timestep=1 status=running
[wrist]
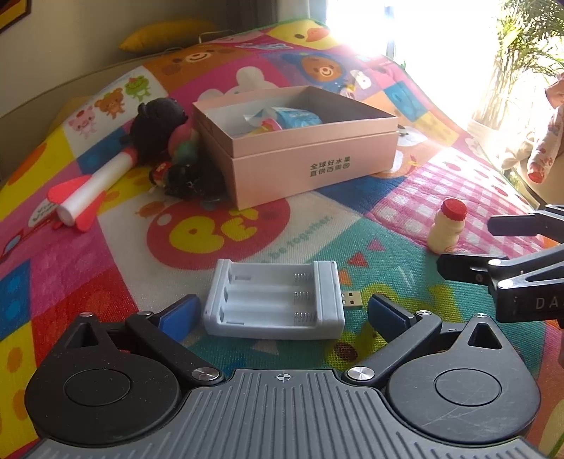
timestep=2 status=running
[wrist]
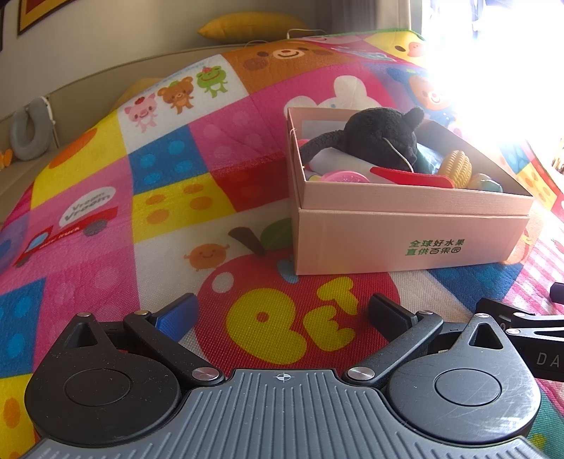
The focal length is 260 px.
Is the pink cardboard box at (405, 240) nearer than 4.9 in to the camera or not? No
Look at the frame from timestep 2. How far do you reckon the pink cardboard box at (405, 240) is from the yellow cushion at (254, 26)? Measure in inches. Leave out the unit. 37.3
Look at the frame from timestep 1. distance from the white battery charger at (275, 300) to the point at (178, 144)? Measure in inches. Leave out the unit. 9.1
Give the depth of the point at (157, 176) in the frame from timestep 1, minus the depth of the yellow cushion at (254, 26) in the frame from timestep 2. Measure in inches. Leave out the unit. -18.2
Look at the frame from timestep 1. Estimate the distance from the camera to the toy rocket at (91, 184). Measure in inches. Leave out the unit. 9.6
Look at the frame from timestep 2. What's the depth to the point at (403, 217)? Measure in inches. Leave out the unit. 5.8
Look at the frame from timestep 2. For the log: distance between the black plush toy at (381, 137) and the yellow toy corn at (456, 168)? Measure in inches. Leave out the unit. 2.8
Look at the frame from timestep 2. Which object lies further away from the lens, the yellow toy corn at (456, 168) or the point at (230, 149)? point at (230, 149)
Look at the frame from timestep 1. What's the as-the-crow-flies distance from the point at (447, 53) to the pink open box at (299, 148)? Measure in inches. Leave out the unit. 92.9
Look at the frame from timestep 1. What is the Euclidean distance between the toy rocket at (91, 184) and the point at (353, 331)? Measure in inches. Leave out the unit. 11.9
